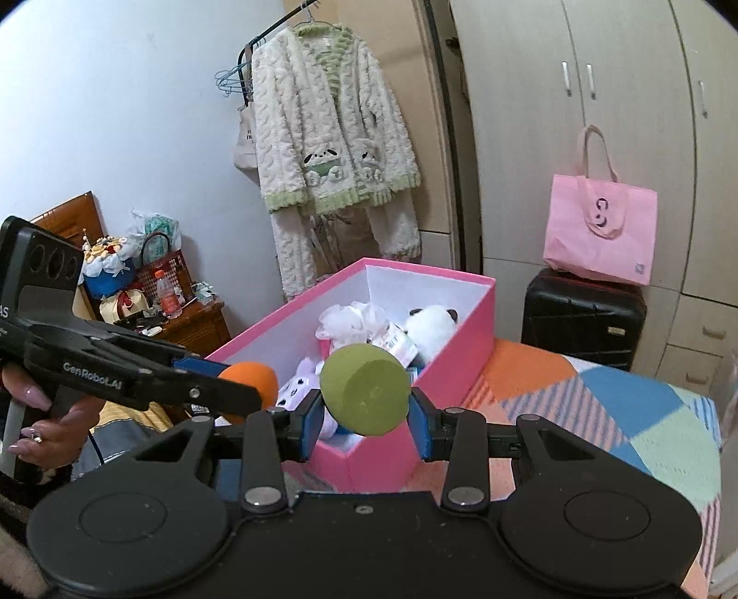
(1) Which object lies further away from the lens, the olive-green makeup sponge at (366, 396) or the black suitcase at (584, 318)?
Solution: the black suitcase
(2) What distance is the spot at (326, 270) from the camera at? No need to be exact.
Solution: about 1580 mm
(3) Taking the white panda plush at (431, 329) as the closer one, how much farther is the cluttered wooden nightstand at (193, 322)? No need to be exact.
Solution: about 685 mm
